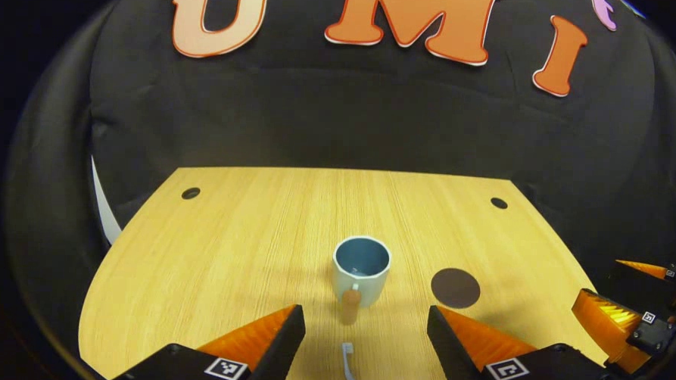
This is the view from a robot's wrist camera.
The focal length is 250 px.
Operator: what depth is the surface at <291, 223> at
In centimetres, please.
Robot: 52.0 centimetres
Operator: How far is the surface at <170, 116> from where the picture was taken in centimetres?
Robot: 58.1 centimetres
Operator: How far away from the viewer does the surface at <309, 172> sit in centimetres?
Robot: 71.2 centimetres
